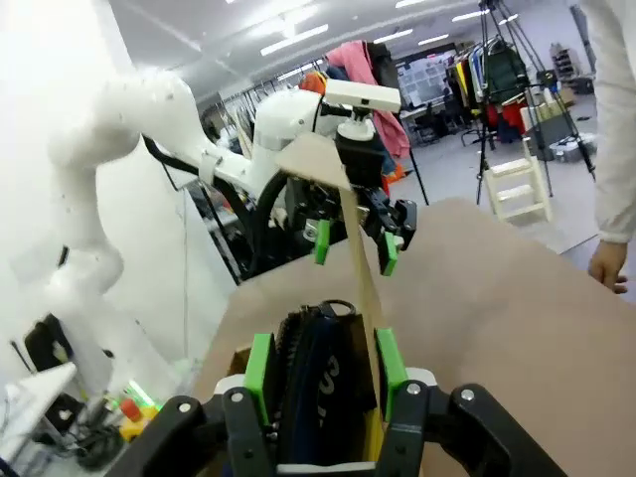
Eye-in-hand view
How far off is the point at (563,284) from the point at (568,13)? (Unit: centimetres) 610.8
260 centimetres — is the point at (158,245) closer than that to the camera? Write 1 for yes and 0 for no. 1
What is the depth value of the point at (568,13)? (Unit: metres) 3.759
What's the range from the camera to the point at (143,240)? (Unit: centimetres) 155.8
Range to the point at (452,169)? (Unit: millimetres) 3937
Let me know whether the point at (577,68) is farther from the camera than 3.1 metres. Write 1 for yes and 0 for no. 1
